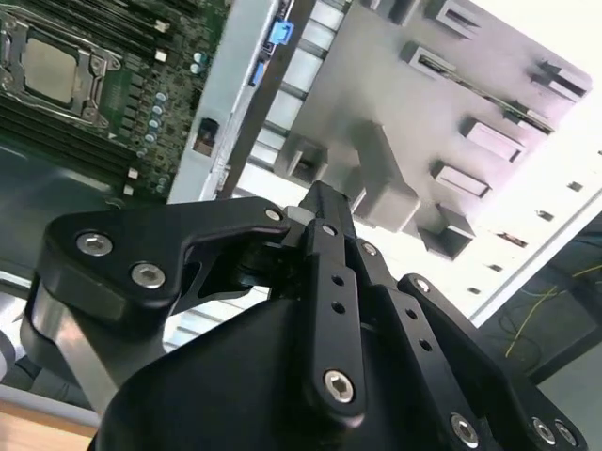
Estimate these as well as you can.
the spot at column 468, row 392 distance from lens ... 9.8 centimeters
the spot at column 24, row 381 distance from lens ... 167.3 centimeters
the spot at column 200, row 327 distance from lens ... 50.2 centimeters
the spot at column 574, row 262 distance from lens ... 134.7 centimeters
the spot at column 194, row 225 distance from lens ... 9.6 centimeters
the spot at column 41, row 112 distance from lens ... 33.7 centimeters
